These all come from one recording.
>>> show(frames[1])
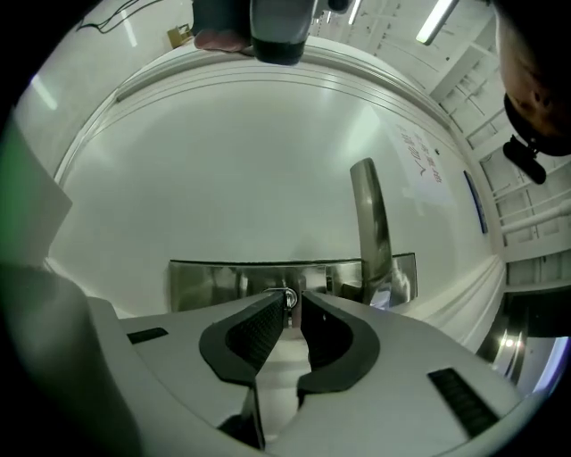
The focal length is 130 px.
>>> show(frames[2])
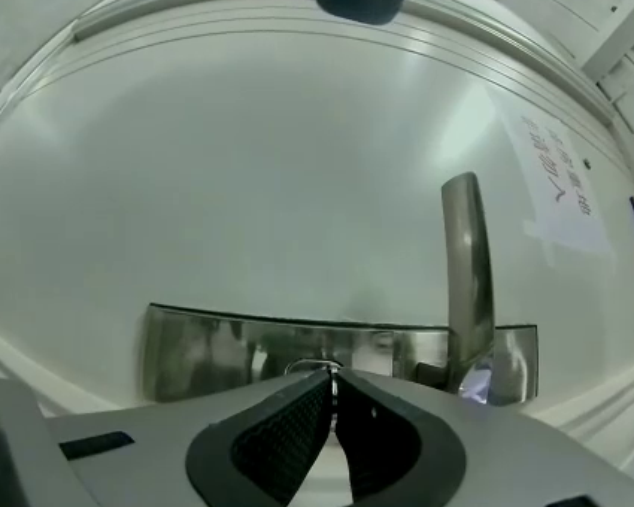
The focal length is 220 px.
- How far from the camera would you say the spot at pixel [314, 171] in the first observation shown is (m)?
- 0.166 m
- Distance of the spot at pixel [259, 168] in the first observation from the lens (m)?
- 0.160 m
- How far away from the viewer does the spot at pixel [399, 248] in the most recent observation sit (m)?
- 0.164 m
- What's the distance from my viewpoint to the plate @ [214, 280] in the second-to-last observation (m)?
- 0.118 m
